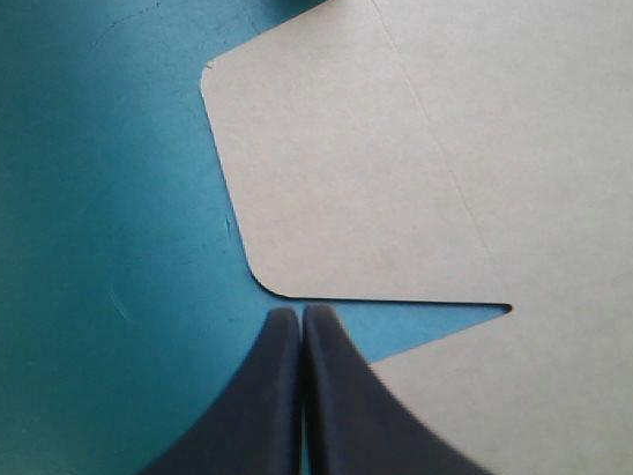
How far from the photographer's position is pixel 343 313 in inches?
9.05

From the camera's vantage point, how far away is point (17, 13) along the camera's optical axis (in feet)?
0.871

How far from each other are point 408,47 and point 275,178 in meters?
0.095

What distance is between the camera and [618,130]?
0.872ft

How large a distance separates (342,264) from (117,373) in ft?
0.316

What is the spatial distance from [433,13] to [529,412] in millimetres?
187

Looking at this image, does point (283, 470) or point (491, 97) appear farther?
point (491, 97)

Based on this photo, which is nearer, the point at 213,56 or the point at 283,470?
the point at 283,470

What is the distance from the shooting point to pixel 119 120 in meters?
0.250

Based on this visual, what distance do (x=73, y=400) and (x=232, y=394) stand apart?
153 millimetres

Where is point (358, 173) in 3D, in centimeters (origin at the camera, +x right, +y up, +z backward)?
(1.9, 2.8, -25.0)

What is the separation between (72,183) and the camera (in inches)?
9.42

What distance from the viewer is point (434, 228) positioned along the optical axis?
0.244 m

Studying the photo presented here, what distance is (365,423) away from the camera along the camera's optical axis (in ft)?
0.252

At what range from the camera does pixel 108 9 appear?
0.884ft

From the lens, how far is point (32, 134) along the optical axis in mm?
245

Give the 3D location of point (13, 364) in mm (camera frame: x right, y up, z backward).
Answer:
(-113, -47, -215)

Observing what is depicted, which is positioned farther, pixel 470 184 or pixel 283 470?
pixel 470 184

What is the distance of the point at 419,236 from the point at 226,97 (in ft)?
0.352

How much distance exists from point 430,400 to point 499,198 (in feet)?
0.298

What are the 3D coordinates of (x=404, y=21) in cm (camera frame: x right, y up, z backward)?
(4.4, 10.7, -27.9)
